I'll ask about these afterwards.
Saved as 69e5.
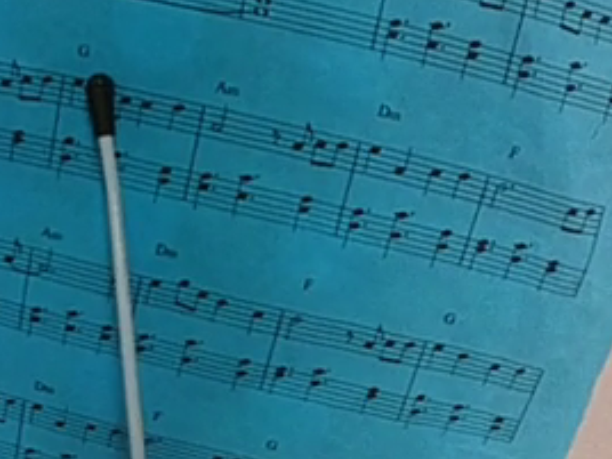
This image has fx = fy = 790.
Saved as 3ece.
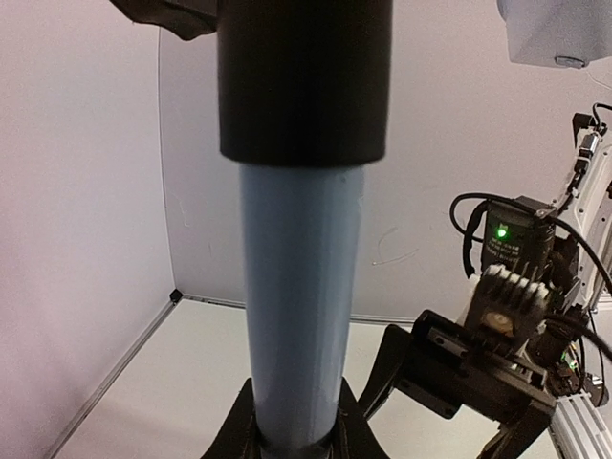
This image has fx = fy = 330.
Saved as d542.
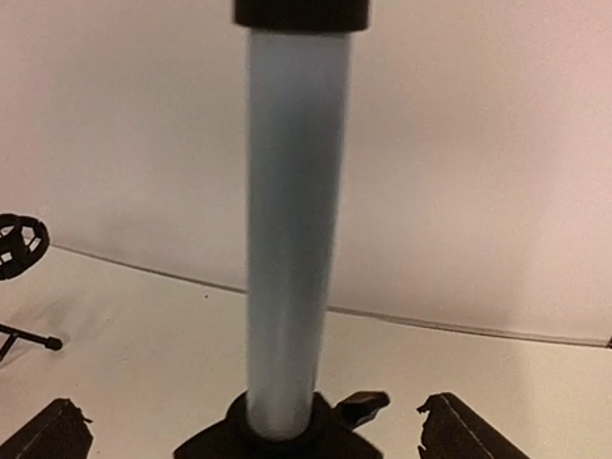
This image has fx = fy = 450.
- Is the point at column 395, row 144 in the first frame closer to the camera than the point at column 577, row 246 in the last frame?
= yes
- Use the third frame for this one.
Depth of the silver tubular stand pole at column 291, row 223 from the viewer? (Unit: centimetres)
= 8.3
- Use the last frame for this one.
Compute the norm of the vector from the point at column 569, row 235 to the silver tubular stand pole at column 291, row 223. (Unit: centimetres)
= 56.5
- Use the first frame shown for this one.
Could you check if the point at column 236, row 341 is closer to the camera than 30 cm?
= yes
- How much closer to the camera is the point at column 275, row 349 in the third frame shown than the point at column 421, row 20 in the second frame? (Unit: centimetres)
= 38.0
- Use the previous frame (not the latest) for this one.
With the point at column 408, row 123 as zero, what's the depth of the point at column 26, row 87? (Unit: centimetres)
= -27.5
